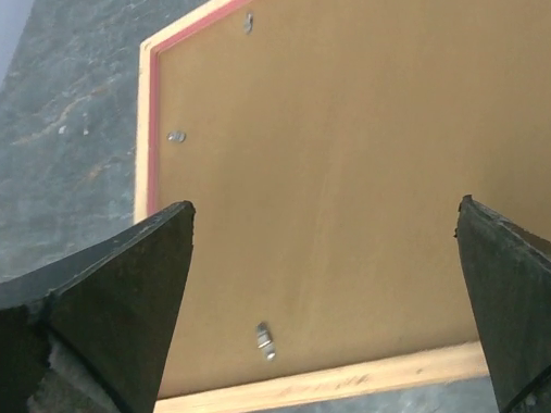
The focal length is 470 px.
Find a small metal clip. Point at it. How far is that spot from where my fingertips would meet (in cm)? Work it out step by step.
Where the fingertips would meet: at (323, 211), depth ~ 15.0 cm
Small metal clip: at (265, 341), depth ~ 30.6 cm
Forward = object depth - fingertip depth = 30.6 - 15.0 = 15.6 cm
Right of the fingertips ~ -4.0 cm
Down from the fingertips ~ 10.3 cm
Straight-line distance = sqrt(forward**2 + right**2 + down**2) = sqrt(15.6**2 + (-4.0)**2 + 10.3**2) = 19.1 cm
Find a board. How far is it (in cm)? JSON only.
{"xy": [471, 55], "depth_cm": 29.5}
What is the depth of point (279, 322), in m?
0.31
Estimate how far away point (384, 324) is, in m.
0.27
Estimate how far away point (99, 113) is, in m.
0.49
